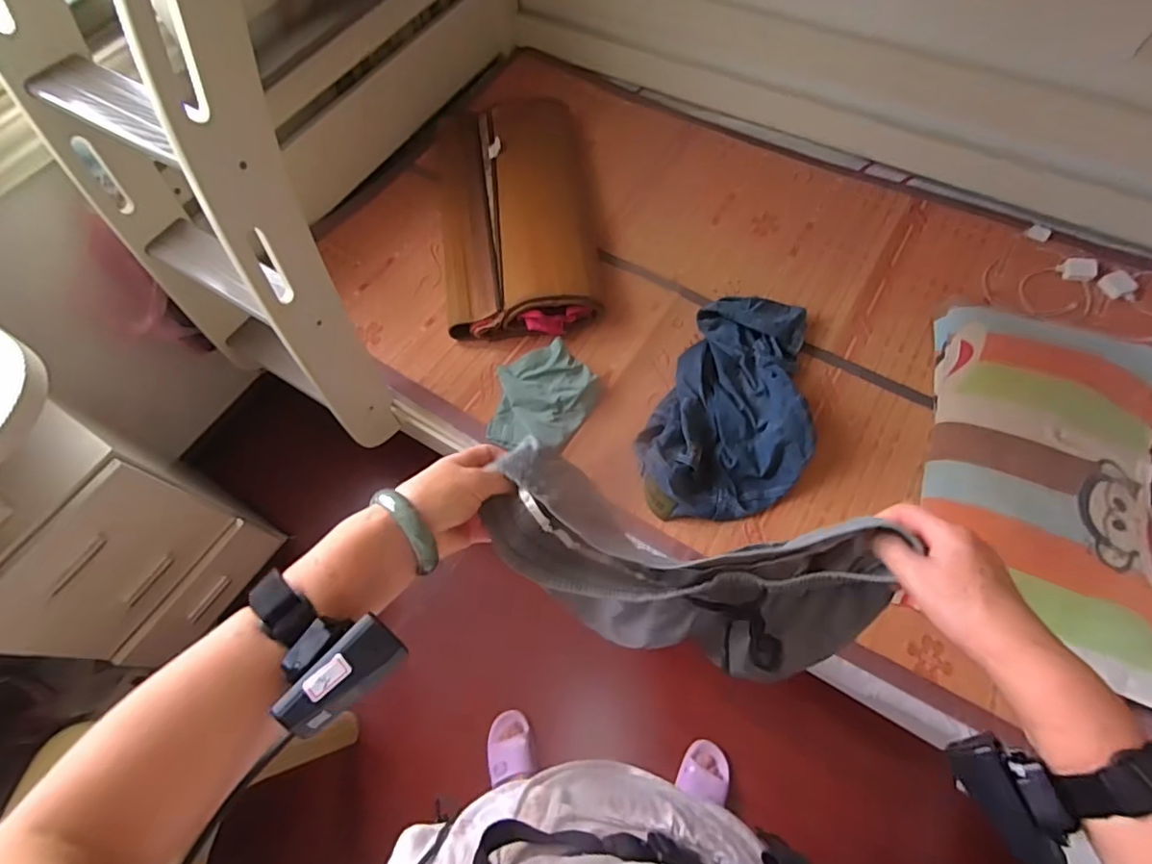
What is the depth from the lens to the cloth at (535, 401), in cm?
116.0
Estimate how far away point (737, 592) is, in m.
0.439
